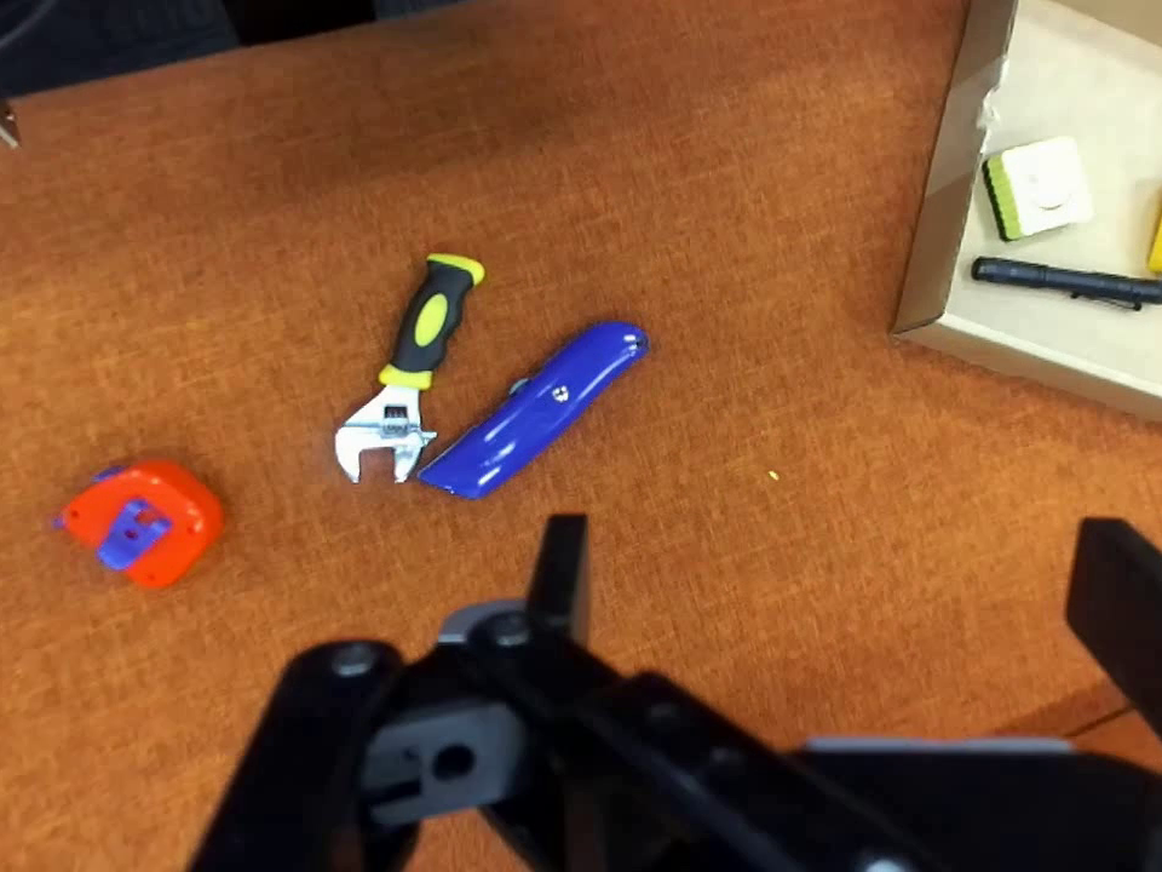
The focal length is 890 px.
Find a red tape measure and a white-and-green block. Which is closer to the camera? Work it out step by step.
Red tape measure: pixel (185, 511), depth ≈ 40.5 cm
White-and-green block: pixel (1043, 188), depth ≈ 52.5 cm
Comparison: 40.5 < 52.5
Closer to the camera: red tape measure
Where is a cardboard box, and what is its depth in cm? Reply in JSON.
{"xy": [1132, 344], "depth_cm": 55.8}
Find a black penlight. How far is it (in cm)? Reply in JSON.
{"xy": [1064, 282], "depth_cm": 52.9}
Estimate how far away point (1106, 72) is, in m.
0.56
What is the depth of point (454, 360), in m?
0.47
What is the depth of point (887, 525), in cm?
51.9
